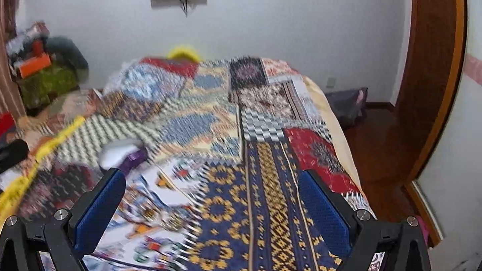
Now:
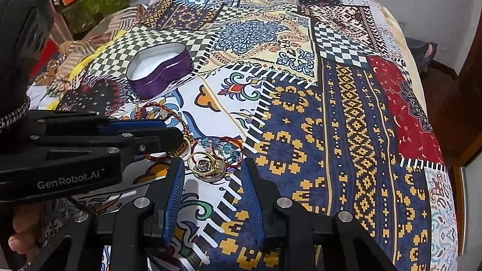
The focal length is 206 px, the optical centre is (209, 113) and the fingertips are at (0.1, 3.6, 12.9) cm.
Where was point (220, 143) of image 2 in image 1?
[178, 209]
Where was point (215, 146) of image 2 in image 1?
[175, 211]
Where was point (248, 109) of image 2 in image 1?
[193, 186]
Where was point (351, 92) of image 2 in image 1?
[268, 161]
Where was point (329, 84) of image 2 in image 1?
[251, 159]
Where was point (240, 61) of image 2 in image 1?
[184, 151]
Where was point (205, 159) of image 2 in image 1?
[170, 219]
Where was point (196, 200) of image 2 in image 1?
[170, 241]
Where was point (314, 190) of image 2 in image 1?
[241, 227]
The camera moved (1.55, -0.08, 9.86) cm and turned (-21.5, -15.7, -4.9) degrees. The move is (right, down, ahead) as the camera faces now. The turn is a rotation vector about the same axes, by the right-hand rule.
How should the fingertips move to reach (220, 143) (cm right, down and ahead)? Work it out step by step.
Match in image 1: (178, 209)
Lens distortion: too large to triangulate
Estimated depth ≈ 16.4 cm
Right of the camera = (x - centre x) * depth / focal length = (220 - 209) * 16.4 / 206 = 0.9 cm
Down from the camera = (y - centre y) * depth / focal length = (143 - 113) * 16.4 / 206 = 2.4 cm
Offset = (right, down, depth) - fingertips = (0.9, 2.4, 16.4) - (0.1, 3.6, 12.9) = (0.8, -1.2, 3.5) cm
Between the fingers? no
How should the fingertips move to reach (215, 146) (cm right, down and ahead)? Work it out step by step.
Match in image 1: (175, 211)
Lens distortion: too large to triangulate
Estimated depth ≈ 16.2 cm
Right of the camera = (x - centre x) * depth / focal length = (215 - 209) * 16.2 / 206 = 0.5 cm
Down from the camera = (y - centre y) * depth / focal length = (146 - 113) * 16.2 / 206 = 2.6 cm
Offset = (right, down, depth) - fingertips = (0.5, 2.6, 16.2) - (0.1, 3.6, 12.9) = (0.4, -1.0, 3.3) cm
Between the fingers? no
